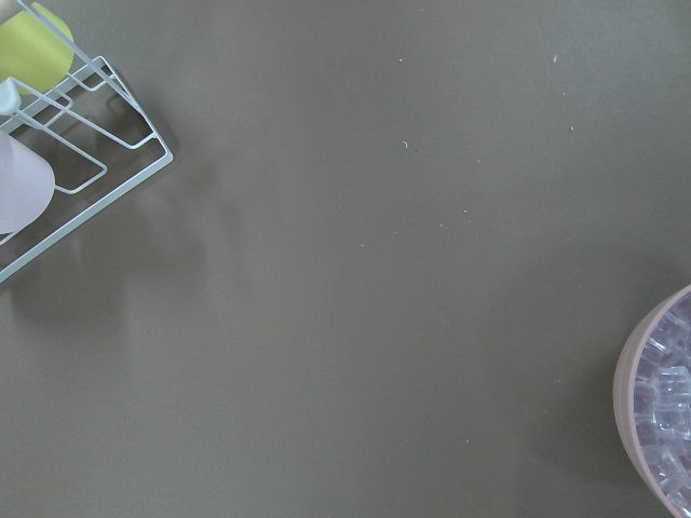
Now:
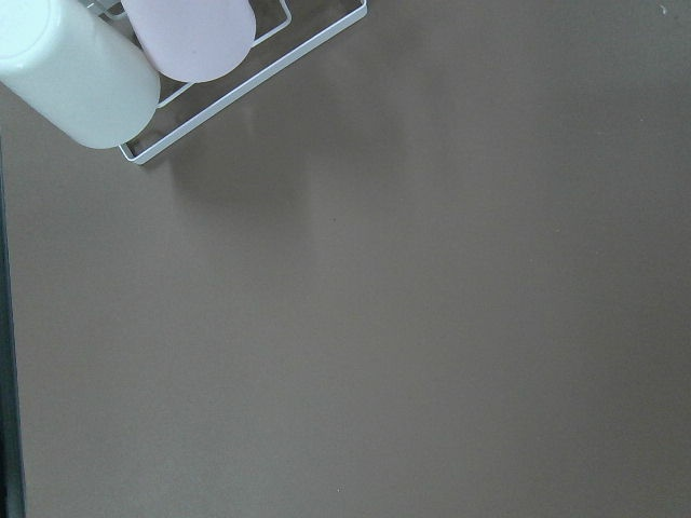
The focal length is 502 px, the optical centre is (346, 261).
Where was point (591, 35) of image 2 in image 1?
[351, 167]
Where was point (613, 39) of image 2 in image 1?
[369, 169]
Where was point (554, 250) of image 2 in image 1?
[333, 346]
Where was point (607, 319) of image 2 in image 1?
[381, 404]
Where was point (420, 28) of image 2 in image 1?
[217, 169]
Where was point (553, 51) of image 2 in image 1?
[323, 181]
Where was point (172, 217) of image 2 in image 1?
[10, 337]
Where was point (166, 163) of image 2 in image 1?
[8, 291]
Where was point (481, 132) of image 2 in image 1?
[268, 250]
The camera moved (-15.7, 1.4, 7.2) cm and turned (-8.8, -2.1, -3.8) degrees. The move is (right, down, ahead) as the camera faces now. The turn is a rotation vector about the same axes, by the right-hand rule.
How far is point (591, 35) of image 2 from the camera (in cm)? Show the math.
In image 1: (351, 167)
Lens distortion: small
With the camera's turn undone = (351, 167) rotated by (8.8, 2.1, 3.8) degrees = (379, 85)
Parallax in x = 379 − 591 = -212 px
Pixels from centre = 379 − 346 = 33 px
Depth = (focal length × move right − pixels from centre × move ahead) / parallax = (502 × (-15.7) − 33 × 7.2) / (-212) = (-7881.4 − 237.6) / (-212) = -8119 / (-212) = 38.3 cm
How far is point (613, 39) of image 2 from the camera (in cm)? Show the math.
In image 1: (369, 169)
Lens distortion: small
With the camera's turn undone = (369, 169) rotated by (8.8, 2.1, 3.8) degrees = (398, 88)
Parallax in x = 398 − 613 = -215 px
Pixels from centre = 398 − 346 = 52 px
Depth = (focal length × move right − pixels from centre × move ahead) / parallax = (502 × (-15.7) − 52 × 7.2) / (-215) = (-7881.4 − 374.4) / (-215) = -8255.8 / (-215) = 38.4 cm
